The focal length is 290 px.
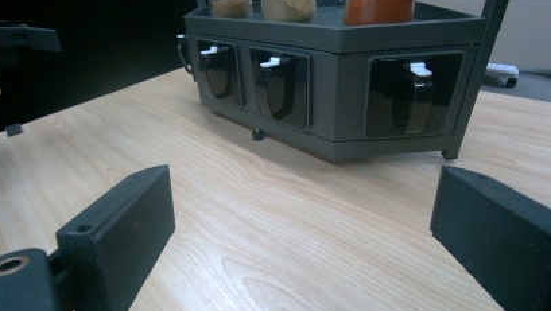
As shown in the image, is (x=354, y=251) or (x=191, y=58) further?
(x=191, y=58)

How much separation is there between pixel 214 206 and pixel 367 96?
19.0 centimetres

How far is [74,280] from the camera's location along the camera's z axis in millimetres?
62

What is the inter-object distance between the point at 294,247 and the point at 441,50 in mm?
221

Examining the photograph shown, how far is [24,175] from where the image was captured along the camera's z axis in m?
0.392

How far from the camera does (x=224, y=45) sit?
0.369m

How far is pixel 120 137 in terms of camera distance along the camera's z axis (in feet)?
1.501

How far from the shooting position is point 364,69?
272 millimetres

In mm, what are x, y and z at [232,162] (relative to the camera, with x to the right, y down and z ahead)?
(-55, 9, 373)

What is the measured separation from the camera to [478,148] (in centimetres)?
35.2

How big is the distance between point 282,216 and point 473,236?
0.706 ft

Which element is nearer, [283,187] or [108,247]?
[108,247]

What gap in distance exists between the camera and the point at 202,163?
0.378m

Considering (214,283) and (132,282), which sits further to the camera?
(214,283)

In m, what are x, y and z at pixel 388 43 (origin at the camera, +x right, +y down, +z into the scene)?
(0.101, -0.100, 0.261)

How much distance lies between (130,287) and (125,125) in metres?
0.479

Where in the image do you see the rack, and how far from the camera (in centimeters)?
(341, 37), 25.7 centimeters

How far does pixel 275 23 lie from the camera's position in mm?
304
